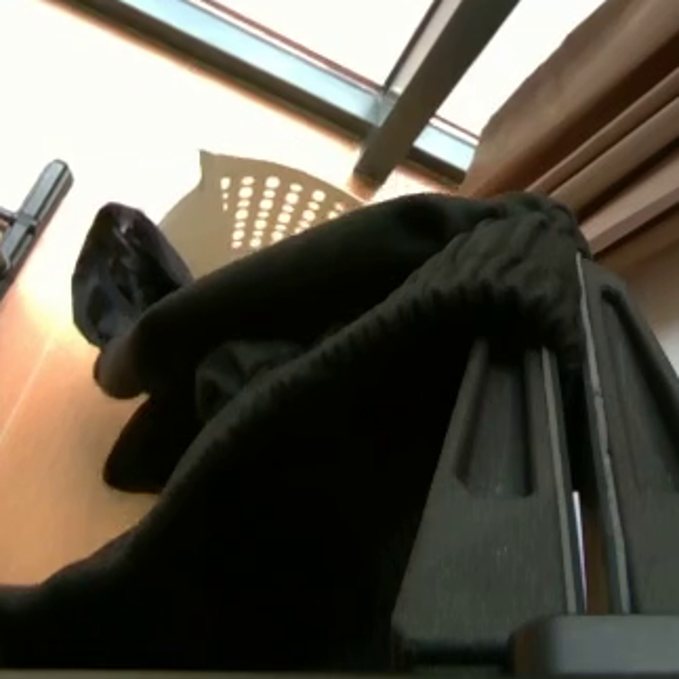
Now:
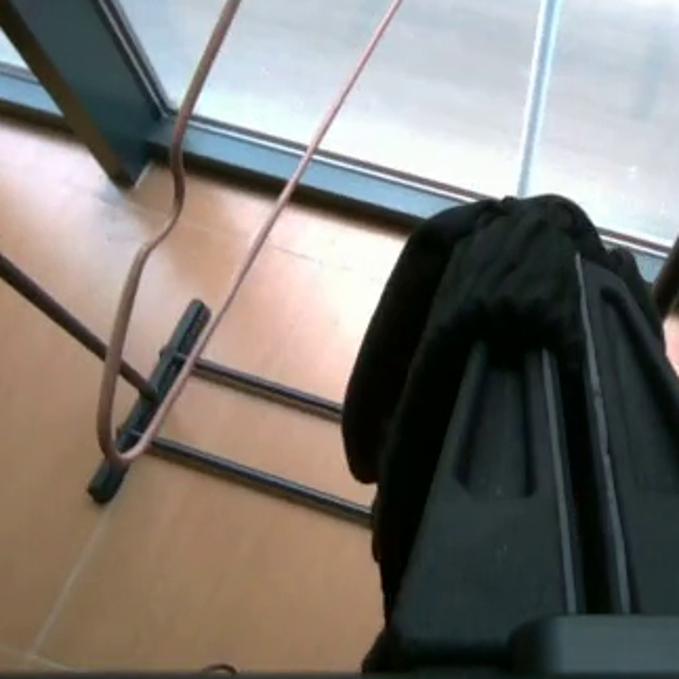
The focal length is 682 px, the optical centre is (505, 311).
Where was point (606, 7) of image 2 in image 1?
out of view
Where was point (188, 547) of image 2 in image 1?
out of view
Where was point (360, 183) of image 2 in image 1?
out of view
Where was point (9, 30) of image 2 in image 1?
out of view
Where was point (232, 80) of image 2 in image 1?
out of view
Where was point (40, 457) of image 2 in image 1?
out of view
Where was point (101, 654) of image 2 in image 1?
out of view
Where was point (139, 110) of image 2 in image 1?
out of view
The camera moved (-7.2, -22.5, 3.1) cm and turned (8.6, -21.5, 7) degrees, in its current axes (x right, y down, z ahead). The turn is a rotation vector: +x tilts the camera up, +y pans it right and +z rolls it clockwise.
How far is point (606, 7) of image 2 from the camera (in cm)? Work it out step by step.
Match in image 1: out of view, so can't triangulate
Depth ≈ 104.0 cm
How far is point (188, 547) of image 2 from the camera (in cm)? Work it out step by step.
Match in image 1: out of view, so can't triangulate
Depth ≈ 119.4 cm
